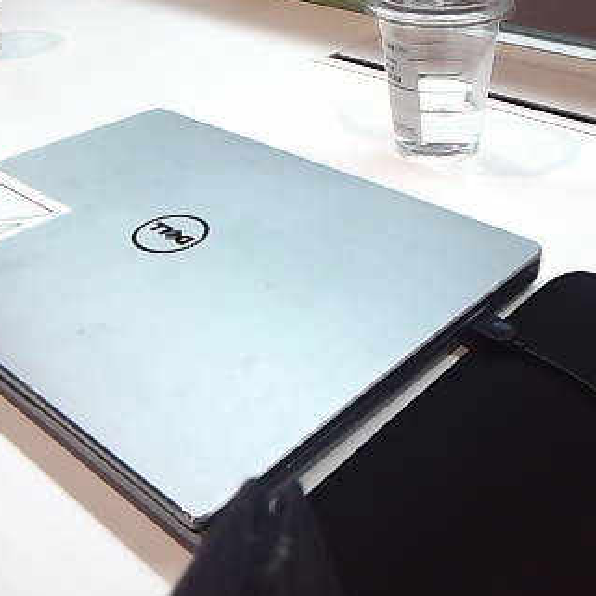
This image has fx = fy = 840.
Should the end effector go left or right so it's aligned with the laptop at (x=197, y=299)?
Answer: Left.
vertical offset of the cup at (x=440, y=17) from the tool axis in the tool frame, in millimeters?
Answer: Down 99mm.
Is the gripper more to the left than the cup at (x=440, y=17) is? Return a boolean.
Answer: True
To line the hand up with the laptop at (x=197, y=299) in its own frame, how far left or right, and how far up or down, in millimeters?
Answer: Left 69mm, down 168mm.
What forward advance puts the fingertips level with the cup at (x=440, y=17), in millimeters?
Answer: 430mm.
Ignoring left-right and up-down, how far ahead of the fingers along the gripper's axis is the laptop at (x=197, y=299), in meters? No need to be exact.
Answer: 0.24m.
